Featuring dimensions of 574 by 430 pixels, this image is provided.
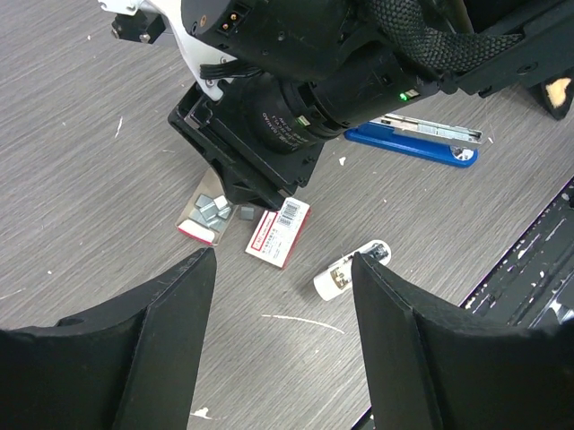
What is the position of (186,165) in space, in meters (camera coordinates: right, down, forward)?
(-0.105, -0.053, 0.365)

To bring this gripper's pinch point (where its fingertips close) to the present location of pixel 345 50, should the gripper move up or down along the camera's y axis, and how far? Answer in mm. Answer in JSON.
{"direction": "up", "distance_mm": 82}

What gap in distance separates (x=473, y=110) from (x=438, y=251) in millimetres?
187

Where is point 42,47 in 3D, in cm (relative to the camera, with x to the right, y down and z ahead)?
(-27.3, -18.9, 38.8)

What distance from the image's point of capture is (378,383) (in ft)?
0.342

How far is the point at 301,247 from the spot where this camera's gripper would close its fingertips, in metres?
0.204

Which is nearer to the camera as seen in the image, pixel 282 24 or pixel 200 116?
pixel 282 24

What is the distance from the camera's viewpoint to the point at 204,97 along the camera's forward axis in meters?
0.209

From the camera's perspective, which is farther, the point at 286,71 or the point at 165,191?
the point at 165,191

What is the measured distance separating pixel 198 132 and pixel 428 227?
266 mm

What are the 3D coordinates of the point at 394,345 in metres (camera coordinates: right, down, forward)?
(0.027, 0.033, 0.089)

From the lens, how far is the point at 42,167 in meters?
0.349

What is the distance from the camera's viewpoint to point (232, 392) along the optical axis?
30.8cm

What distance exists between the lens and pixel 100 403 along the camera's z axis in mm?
63

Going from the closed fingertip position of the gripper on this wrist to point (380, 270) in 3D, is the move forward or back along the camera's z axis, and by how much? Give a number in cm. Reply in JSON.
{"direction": "back", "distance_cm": 3.4}

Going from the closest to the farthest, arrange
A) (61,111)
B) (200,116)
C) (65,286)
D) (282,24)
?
1. (282,24)
2. (200,116)
3. (65,286)
4. (61,111)

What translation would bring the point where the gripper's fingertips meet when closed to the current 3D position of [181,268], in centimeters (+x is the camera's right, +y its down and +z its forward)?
(-3.3, 0.1, -3.1)

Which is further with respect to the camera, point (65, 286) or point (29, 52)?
point (29, 52)

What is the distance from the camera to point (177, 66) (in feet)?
1.307

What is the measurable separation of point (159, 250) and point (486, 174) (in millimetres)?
365

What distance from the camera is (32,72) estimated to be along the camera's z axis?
0.378m

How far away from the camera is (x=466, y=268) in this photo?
0.363 meters

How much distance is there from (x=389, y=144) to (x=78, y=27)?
380 mm

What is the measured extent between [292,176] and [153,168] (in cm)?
18.7

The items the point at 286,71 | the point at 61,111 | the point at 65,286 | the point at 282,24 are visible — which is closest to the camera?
the point at 282,24

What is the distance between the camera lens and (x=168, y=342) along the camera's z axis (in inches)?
3.57

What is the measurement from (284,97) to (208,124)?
1.97 inches
